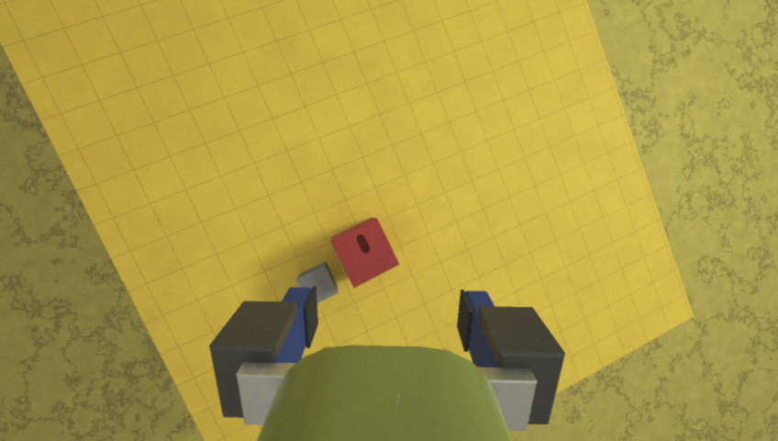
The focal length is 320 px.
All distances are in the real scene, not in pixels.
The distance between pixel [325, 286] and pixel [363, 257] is 69mm.
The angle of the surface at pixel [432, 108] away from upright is 90°.
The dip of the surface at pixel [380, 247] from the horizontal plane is 0°.
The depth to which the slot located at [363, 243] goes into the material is 11mm.
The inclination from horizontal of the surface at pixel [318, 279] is 0°.
